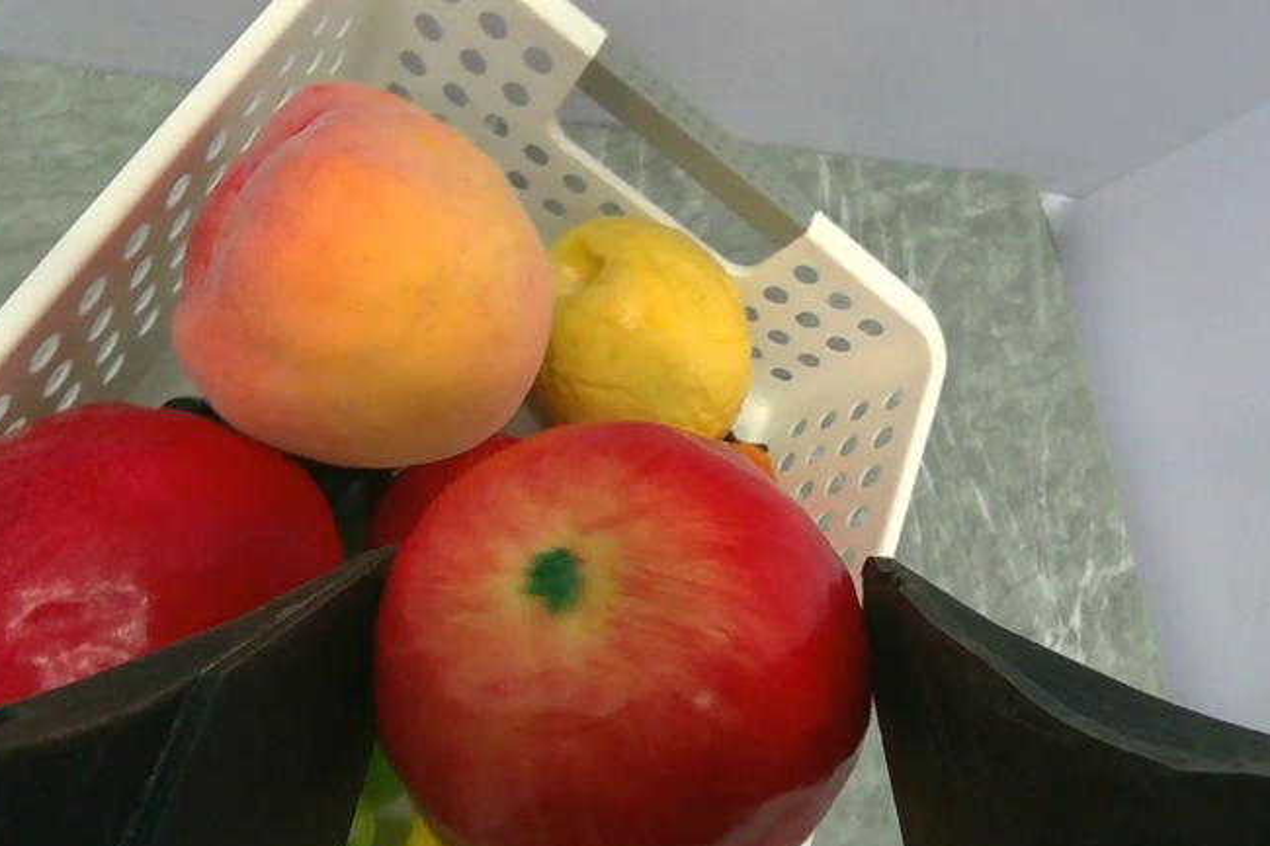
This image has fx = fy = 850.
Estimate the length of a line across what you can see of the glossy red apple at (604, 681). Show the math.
Physical span: about 6.5 cm
Edges: (412, 797), (829, 547)
Apparent span = sqrt((829 - 412)^2 + (797 - 547)^2) = 486 px
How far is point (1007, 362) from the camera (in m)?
0.432
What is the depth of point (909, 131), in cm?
39.1
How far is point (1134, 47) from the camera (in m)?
0.355
